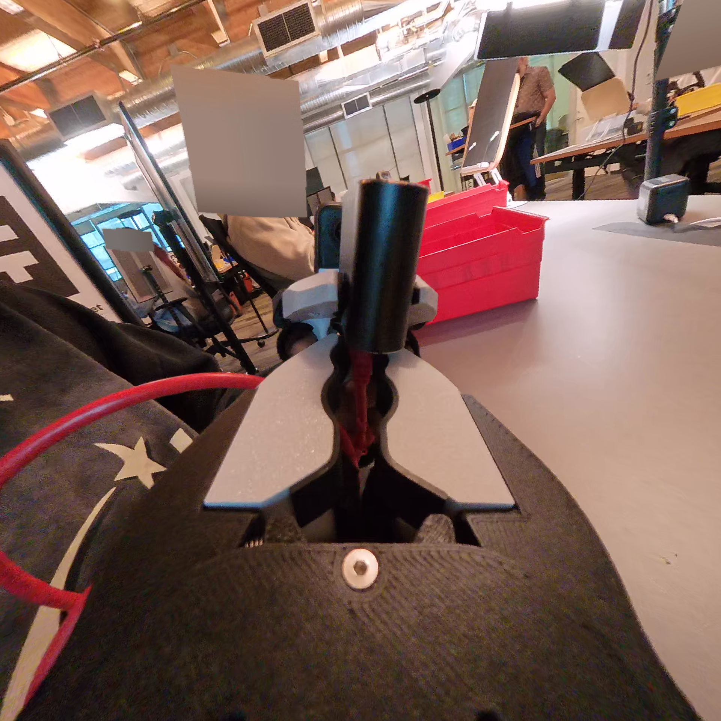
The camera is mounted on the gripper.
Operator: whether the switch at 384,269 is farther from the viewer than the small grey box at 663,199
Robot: No.
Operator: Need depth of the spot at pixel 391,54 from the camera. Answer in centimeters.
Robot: 490.7cm.
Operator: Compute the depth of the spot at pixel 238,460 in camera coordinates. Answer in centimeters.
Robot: 7.2cm.
